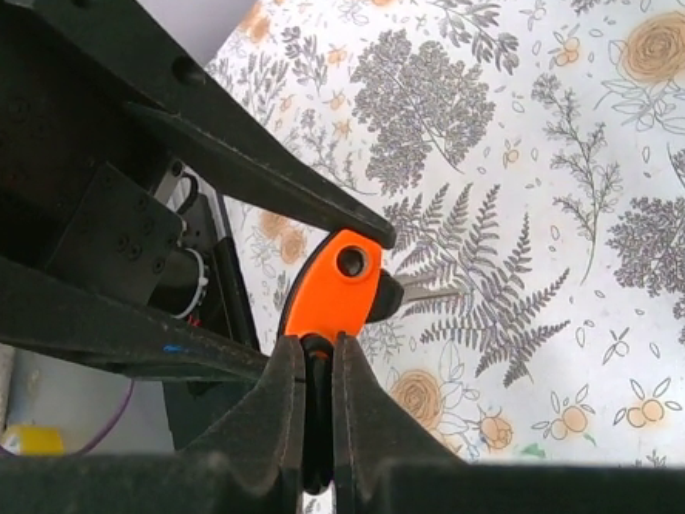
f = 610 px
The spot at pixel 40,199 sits 7 inches from the camera.
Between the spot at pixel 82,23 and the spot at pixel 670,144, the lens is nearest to the spot at pixel 82,23.
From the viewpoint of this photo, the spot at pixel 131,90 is 6 inches away.
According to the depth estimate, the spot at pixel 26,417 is 31 inches from the camera.
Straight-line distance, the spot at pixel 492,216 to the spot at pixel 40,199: 10 inches.
